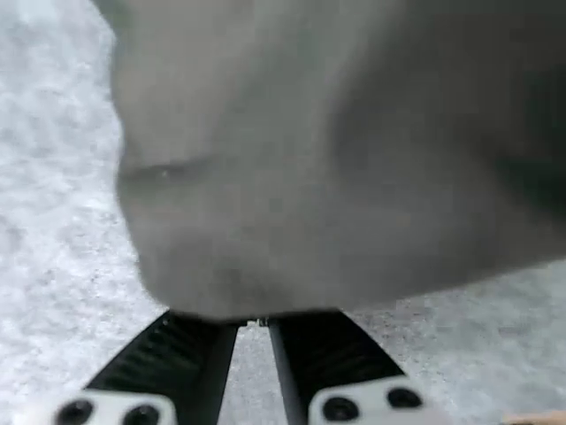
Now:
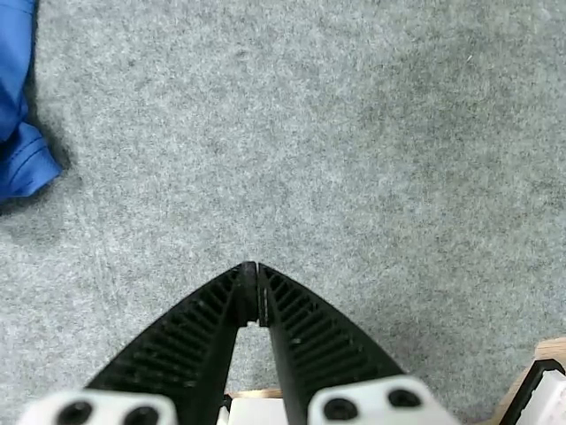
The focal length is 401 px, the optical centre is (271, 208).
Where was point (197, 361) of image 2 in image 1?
on the gripper
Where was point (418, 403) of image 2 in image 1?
on the gripper
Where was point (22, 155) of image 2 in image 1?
out of view
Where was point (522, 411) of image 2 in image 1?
out of view
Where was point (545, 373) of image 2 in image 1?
out of view
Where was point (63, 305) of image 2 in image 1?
out of view
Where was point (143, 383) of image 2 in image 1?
on the gripper
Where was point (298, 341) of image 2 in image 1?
on the gripper
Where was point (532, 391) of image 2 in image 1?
out of view
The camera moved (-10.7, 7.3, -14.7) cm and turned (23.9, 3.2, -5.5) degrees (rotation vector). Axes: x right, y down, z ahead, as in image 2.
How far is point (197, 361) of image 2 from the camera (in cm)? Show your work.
Match in image 1: it moves with the camera, so can't triangulate
Depth ≈ 9.0 cm
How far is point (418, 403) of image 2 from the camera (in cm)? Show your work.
Match in image 1: it moves with the camera, so can't triangulate
Depth ≈ 7.4 cm
